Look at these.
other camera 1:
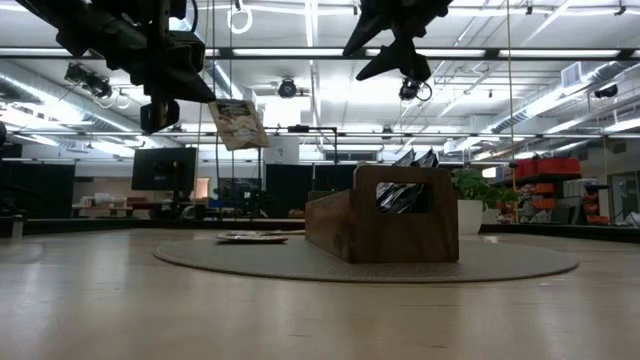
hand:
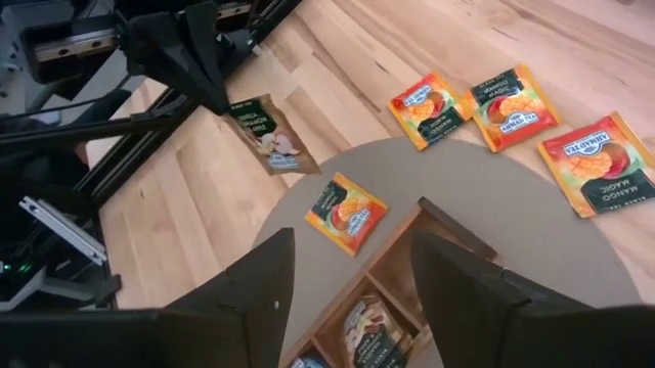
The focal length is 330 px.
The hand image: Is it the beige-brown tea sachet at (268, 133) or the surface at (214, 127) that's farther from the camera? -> the surface at (214, 127)
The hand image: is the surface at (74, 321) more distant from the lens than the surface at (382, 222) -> no
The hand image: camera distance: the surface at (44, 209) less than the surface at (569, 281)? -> no
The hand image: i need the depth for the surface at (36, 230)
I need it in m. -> about 0.633 metres
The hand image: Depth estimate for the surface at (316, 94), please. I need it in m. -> about 0.444 metres
